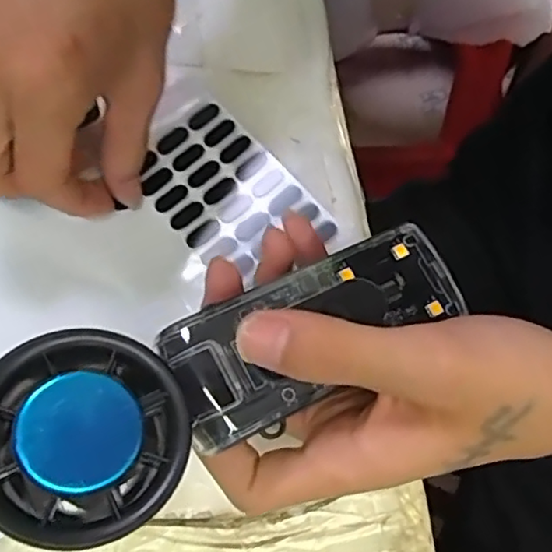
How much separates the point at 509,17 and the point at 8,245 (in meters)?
0.604

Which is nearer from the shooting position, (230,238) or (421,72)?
(230,238)

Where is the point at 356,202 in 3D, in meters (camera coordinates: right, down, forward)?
(0.039, -0.036, 0.299)

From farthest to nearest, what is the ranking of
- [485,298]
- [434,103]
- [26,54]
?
[434,103]
[485,298]
[26,54]

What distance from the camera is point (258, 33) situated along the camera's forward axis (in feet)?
1.103

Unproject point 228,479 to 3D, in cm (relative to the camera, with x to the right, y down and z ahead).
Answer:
(-1.6, 7.0, 20.8)

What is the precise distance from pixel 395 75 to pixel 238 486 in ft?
3.638

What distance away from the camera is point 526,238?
38.5 centimetres

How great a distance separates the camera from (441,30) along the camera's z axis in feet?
2.280

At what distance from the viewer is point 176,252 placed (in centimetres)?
28.9

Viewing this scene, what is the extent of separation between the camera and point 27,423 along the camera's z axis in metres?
0.157

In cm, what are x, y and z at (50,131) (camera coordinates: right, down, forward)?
(-8.1, -5.2, 22.9)

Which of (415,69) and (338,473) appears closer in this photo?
(338,473)

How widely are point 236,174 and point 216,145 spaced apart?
0.064ft

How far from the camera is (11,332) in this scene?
27.3 centimetres

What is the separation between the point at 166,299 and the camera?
0.279 meters

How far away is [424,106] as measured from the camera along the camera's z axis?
1176 mm

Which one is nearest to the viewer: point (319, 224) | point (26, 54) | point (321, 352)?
point (321, 352)

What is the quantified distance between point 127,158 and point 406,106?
99.6cm

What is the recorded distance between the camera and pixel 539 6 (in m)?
0.671

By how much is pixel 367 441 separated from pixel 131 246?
15.3cm

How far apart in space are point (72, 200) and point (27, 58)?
64 mm

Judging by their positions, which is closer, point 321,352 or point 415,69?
point 321,352
